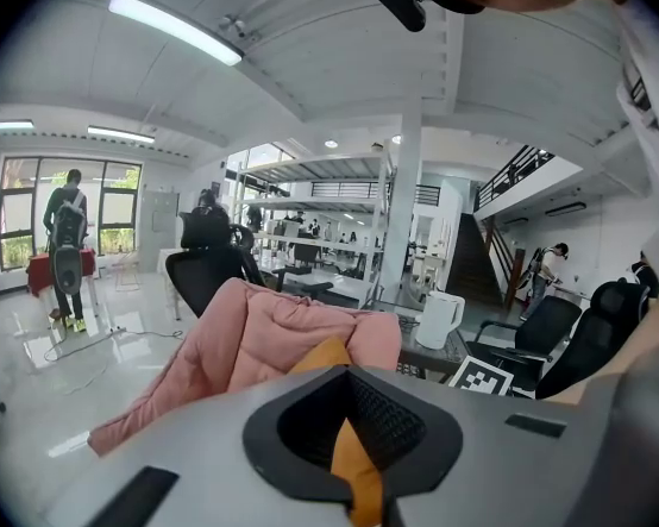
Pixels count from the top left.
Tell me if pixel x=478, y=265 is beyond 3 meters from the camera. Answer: Yep.
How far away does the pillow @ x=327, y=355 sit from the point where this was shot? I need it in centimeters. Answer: 40.8 centimeters.
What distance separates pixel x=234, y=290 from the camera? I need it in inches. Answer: 24.2 inches.
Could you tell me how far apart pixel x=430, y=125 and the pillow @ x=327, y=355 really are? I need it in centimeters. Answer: 259.0 centimeters.
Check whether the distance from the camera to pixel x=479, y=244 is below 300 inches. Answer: Yep.
